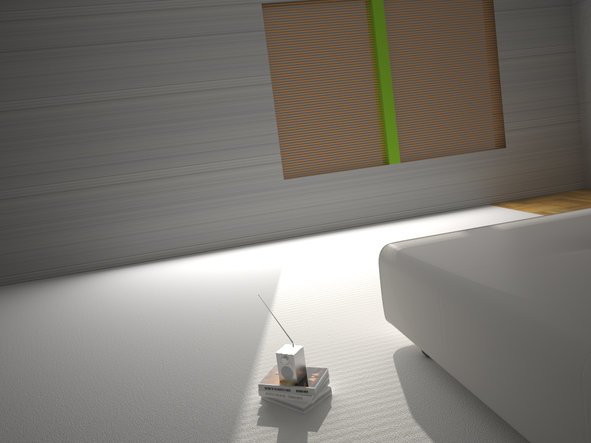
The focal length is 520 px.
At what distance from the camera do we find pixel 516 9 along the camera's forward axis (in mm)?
6070

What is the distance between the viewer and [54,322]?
3.89m

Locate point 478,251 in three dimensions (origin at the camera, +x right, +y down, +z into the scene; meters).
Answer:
(0.84, 0.14, 2.39)

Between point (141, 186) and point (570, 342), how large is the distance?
4.71m

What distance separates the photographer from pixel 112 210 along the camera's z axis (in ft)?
17.8

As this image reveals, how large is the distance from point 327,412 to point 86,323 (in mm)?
2247

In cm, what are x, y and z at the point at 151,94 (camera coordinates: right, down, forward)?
(-151, -133, 534)

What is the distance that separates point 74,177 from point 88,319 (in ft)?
6.59

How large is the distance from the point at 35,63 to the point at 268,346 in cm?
395

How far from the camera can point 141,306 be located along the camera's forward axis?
4.02m

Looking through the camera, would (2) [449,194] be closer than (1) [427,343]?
No

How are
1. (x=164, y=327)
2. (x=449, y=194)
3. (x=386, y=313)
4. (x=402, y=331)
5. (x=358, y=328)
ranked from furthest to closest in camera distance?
(x=449, y=194)
(x=164, y=327)
(x=358, y=328)
(x=386, y=313)
(x=402, y=331)

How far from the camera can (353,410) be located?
220cm

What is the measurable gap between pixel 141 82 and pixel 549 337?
188 inches

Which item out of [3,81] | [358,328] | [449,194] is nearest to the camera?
[358,328]

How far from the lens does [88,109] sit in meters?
5.23

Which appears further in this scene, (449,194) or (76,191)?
(449,194)

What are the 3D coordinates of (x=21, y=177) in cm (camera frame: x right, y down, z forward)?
(-276, -44, 520)

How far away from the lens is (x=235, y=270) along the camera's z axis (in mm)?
4734

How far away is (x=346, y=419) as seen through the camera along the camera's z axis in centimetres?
214

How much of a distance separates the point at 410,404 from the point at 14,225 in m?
4.56

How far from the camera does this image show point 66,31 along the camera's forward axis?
508 centimetres

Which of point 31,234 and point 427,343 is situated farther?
point 31,234
